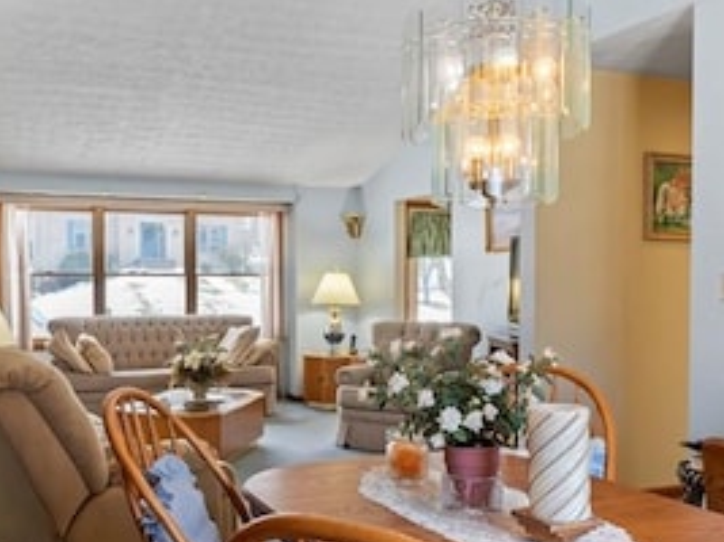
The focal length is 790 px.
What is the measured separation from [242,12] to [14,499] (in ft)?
10.8

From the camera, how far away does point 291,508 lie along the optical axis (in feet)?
5.58

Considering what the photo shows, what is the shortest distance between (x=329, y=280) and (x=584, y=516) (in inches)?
251

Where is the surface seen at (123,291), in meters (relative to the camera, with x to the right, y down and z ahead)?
(-2.37, 0.20, 7.51)

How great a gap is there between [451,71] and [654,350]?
8.73 ft

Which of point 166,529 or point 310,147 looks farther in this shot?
point 310,147

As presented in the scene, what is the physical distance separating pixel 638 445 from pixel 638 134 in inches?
68.1

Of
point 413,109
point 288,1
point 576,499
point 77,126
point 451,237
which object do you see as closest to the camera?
point 576,499

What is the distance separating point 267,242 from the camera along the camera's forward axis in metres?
8.14

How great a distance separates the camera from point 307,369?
25.0ft

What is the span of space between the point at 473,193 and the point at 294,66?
10.9 feet

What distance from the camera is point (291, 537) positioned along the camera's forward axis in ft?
3.20

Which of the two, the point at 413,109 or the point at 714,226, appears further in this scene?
the point at 714,226

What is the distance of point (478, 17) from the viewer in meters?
2.58

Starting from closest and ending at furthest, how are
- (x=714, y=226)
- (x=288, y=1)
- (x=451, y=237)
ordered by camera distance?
1. (x=714, y=226)
2. (x=288, y=1)
3. (x=451, y=237)

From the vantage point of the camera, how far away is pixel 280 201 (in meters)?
7.99

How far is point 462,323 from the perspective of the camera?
6.58 meters

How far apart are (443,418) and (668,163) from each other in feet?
11.6

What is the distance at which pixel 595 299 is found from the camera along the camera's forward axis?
14.7ft

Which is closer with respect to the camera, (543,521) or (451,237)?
(543,521)

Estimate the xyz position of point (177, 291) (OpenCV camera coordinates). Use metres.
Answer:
(-1.89, 0.20, 7.77)

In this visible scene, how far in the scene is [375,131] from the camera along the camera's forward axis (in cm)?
696

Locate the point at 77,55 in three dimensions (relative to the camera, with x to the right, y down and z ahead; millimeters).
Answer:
(-1939, -1459, 5124)
